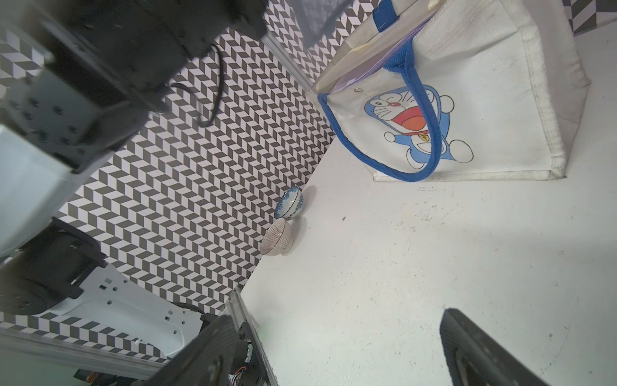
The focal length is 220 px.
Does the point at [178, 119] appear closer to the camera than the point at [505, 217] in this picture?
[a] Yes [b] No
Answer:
[b] No
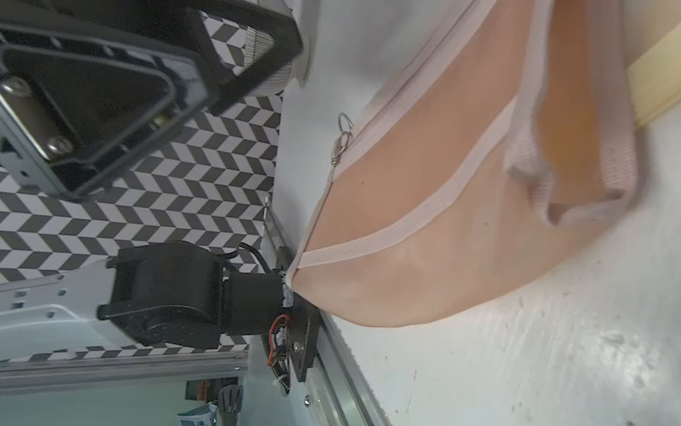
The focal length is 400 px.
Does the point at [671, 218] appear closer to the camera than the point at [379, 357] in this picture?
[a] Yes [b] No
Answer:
[a] Yes
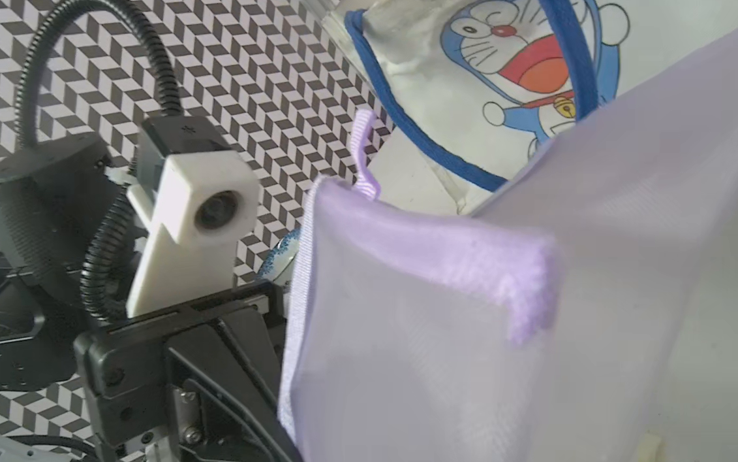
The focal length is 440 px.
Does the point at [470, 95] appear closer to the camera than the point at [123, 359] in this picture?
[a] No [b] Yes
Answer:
[a] No
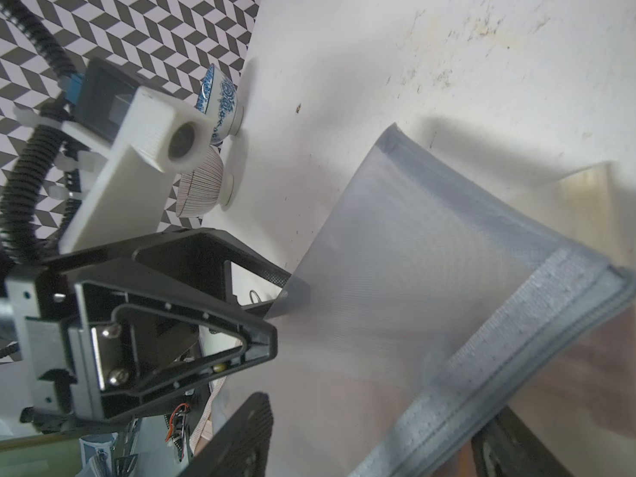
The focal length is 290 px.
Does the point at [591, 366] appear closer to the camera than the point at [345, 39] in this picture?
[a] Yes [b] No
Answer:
[a] Yes
